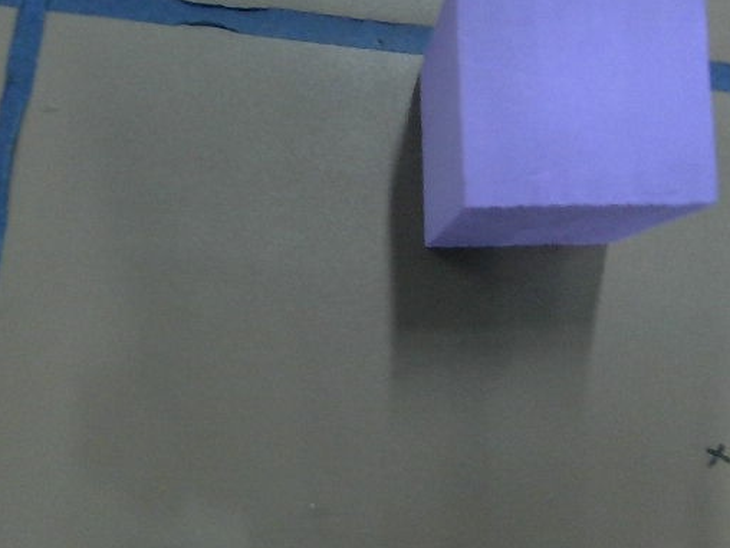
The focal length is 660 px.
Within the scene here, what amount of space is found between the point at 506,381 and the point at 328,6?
0.133 meters

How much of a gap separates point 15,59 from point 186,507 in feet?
0.494

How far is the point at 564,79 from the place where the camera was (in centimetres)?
15.8

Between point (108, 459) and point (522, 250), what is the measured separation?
143mm

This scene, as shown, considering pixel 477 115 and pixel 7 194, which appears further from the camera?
pixel 7 194

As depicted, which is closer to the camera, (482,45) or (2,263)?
(482,45)

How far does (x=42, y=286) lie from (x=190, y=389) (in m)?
0.056

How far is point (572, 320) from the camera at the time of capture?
212mm

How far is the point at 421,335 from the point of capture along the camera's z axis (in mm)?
208

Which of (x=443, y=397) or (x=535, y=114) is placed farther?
(x=443, y=397)

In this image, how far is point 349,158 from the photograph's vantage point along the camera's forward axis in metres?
0.213

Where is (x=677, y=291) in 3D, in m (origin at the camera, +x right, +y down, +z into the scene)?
(0.100, 0.006, 0.215)

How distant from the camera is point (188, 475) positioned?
7.82 inches

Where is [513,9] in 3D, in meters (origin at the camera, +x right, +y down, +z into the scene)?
(0.035, -0.062, 0.159)

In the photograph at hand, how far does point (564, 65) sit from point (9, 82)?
168 millimetres

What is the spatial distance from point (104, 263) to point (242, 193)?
0.158 feet

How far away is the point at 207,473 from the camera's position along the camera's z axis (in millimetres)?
199

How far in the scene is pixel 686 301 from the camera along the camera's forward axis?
215 millimetres

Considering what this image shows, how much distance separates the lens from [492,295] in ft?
0.693

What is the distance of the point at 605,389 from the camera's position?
210 millimetres

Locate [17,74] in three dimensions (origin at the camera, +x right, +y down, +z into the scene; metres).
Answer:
(-0.110, -0.063, 0.209)
